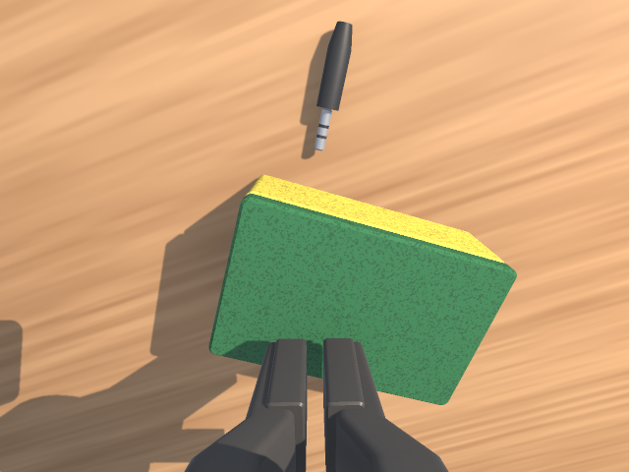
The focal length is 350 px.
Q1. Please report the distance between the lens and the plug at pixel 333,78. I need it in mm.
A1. about 112 millimetres

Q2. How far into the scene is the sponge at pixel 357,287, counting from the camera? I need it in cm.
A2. about 10.7 centimetres

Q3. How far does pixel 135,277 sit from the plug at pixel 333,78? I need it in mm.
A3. about 110 millimetres

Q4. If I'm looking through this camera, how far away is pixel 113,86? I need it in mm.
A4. about 119 millimetres

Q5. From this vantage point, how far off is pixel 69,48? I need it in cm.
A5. about 11.5 centimetres

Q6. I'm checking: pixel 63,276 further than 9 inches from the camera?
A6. no

